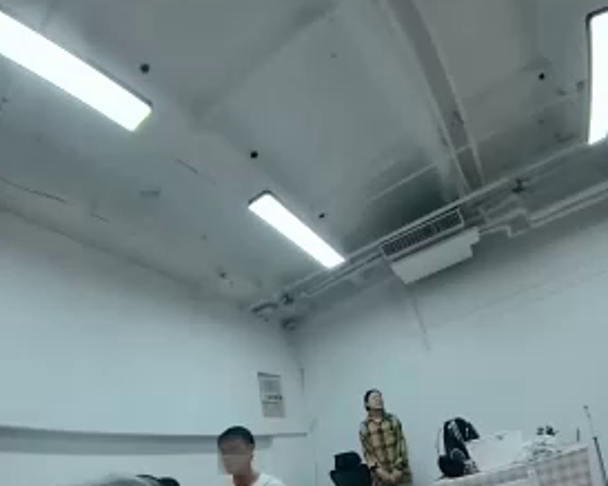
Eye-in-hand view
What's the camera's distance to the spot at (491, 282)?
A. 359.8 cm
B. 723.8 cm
A
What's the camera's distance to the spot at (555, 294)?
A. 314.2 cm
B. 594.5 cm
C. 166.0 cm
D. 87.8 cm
A
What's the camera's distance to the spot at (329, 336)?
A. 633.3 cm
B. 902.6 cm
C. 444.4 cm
C
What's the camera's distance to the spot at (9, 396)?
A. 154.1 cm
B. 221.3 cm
A
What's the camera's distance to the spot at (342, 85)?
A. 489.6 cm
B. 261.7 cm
B
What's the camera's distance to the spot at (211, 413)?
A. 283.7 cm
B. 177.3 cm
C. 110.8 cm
A
